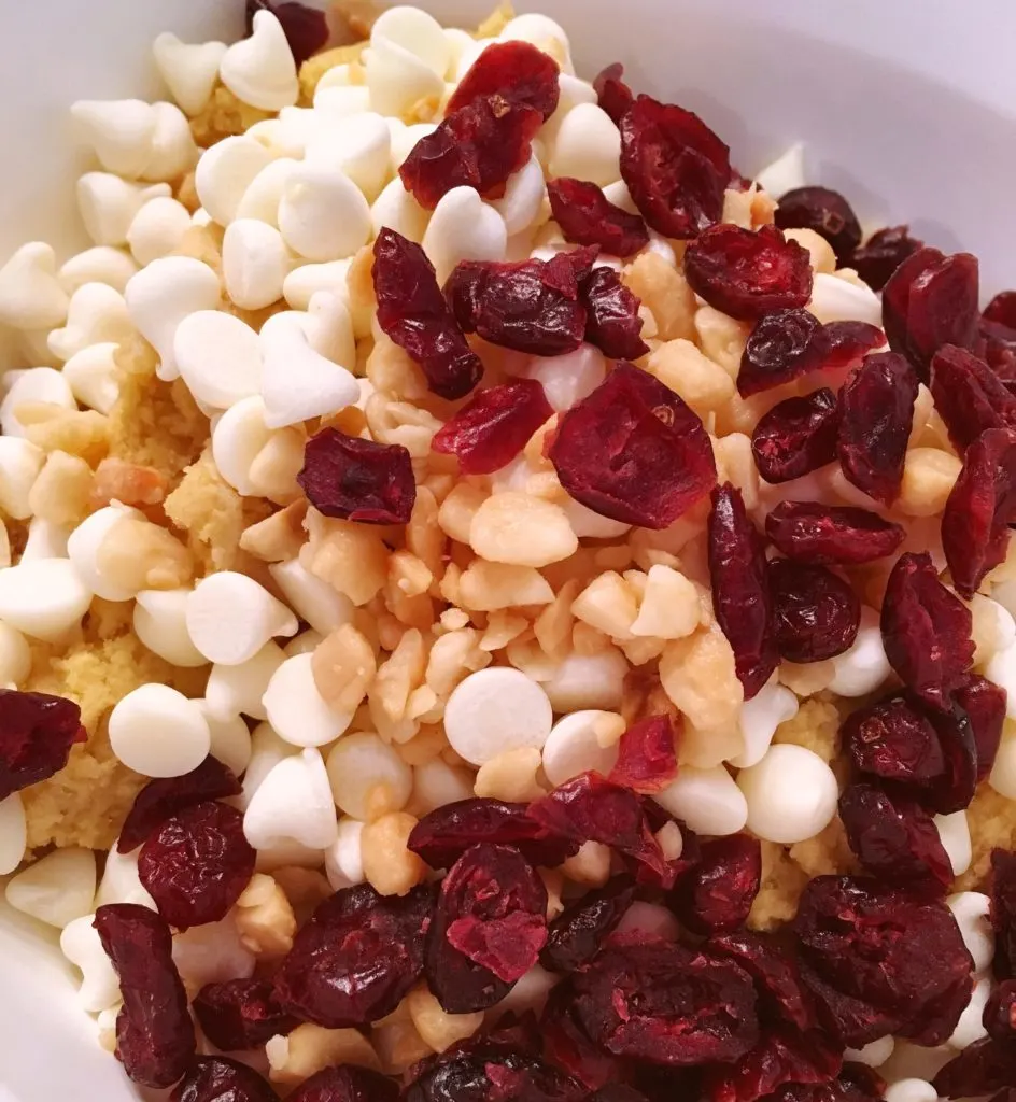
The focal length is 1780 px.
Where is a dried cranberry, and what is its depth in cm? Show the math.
Location: (742, 589)
Edge pixels: (724, 485), (757, 690)
Apparent span = sqrt((757 - 724)^2 + (690 - 485)^2) = 208 px
Physical span ≈ 1.9 cm
Depth = focal length * physical span / apparent span = 1780 * 1.9 / 208 = 16.3 cm
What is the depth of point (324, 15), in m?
0.21
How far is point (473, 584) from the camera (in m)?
0.16
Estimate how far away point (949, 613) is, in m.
0.17
